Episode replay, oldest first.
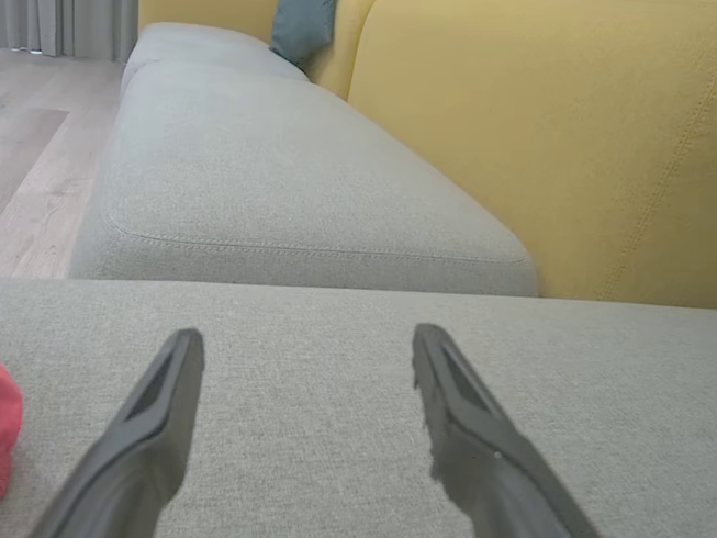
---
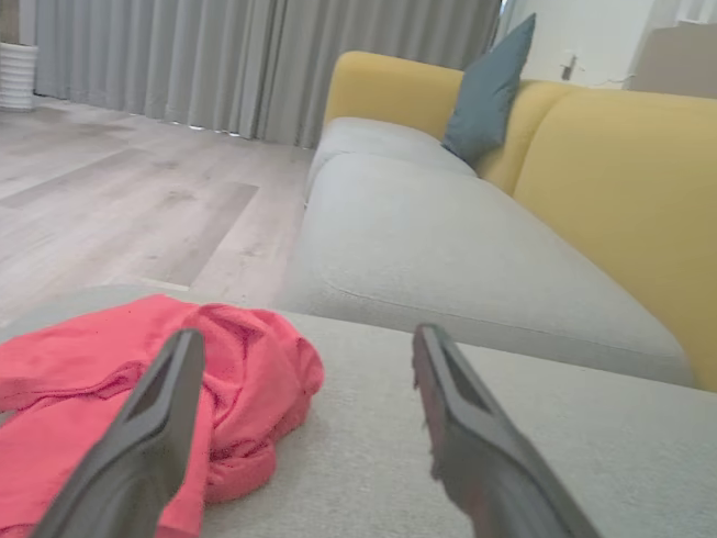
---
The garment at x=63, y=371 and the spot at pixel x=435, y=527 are 230 mm apart.
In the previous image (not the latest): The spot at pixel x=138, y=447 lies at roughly 74 mm from the camera.
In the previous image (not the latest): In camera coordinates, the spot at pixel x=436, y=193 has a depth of 771 mm.
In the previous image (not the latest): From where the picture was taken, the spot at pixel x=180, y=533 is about 197 mm away.
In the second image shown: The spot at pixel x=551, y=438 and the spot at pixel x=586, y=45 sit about 2194 mm from each other.
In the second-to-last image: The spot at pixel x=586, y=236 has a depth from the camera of 703 mm.
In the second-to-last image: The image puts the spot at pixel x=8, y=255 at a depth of 1029 mm.
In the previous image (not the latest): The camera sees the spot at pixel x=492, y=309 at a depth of 452 mm.
